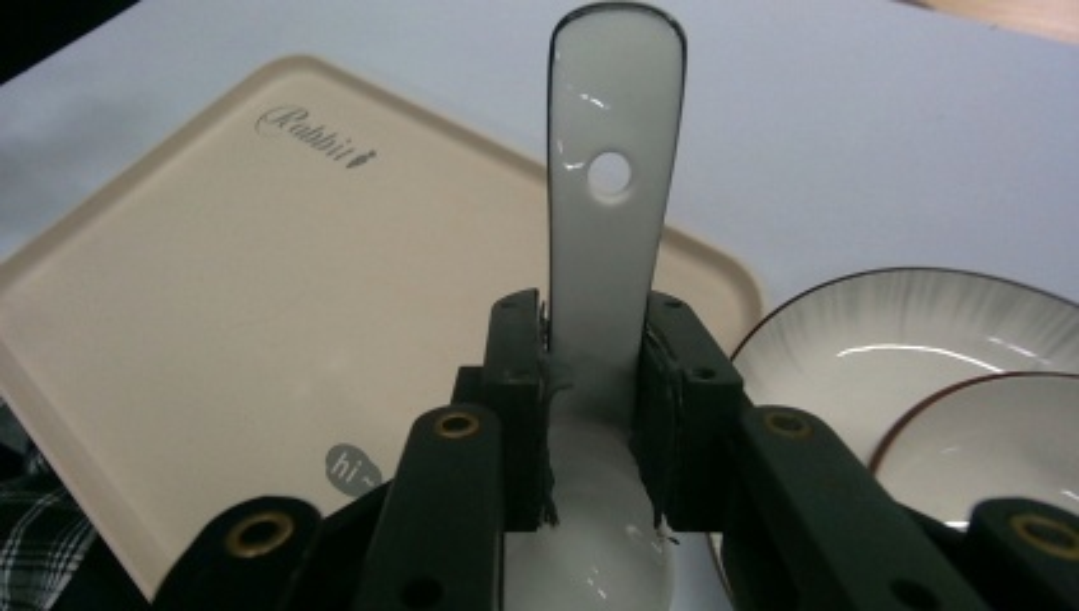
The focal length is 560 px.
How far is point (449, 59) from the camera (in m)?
0.382
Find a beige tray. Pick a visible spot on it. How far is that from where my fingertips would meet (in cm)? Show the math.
Where the fingertips would meet: pixel (582, 337), depth ≈ 11.2 cm
Beige tray: pixel (258, 291), depth ≈ 30.2 cm
Ahead = object depth - fingertip depth = 30.2 - 11.2 = 19.0 cm
Right of the fingertips ≈ -16.2 cm
Down from the fingertips ≈ -1.4 cm
Distance = √(ahead² + right² + down²) = √(19.0² + (-16.2)² + (-1.4)²) = 25.0 cm
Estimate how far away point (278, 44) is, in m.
0.420
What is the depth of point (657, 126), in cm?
7.7
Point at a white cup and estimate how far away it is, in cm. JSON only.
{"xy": [993, 441], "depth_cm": 16.1}
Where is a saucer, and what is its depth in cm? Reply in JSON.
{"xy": [894, 334], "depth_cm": 23.2}
